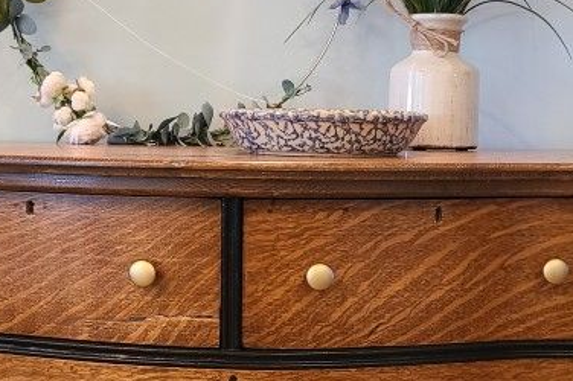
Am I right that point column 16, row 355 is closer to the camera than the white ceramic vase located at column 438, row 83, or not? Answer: yes
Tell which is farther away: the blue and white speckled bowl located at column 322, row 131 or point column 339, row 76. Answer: It would be point column 339, row 76.
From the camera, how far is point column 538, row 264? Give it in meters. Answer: The depth is 1.220 m.
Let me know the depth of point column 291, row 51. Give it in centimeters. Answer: 160.9 cm from the camera.
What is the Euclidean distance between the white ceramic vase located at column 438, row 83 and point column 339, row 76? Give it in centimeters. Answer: Close to 22.9 cm.
